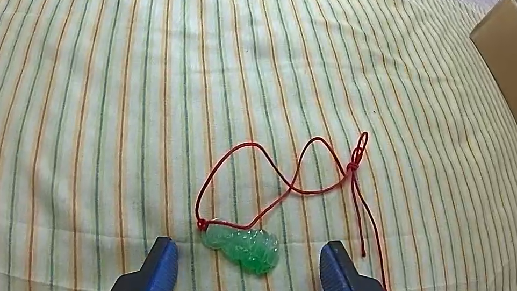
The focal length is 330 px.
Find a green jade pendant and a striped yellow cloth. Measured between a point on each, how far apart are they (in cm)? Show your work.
Green jade pendant: at (252, 249), depth ≈ 12.4 cm
Striped yellow cloth: at (10, 135), depth ≈ 11.6 cm
Offset in the image plane ≈ 11.3 cm
Depth offset = 12.4 - 11.6 = 0.8 cm
Straight-line distance = √(offset in the image plane² + depth offset²) = √(11.3² + 0.8²) = 11.3 cm
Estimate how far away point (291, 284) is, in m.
0.12
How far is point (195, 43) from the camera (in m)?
0.16
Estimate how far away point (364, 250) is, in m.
0.13
